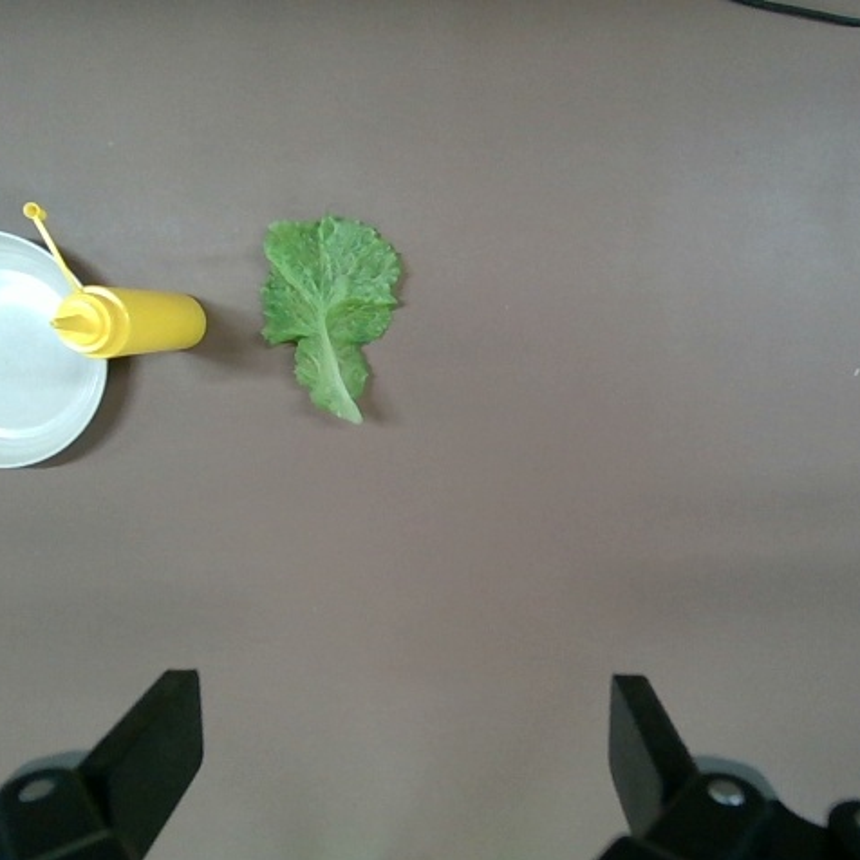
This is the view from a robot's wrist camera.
A box must be placed so both the yellow squeeze bottle seen at (102, 320) and the green lettuce leaf seen at (327, 297) are to its right in the image. Which one should it sit just beside, the green lettuce leaf seen at (327, 297) or the yellow squeeze bottle seen at (102, 320)?
the yellow squeeze bottle

Suppose a hand passes sideways just in front of the lens, blocking the yellow squeeze bottle seen at (102, 320) earlier than the green lettuce leaf seen at (327, 297). From which side, right or left, did it enter?
left

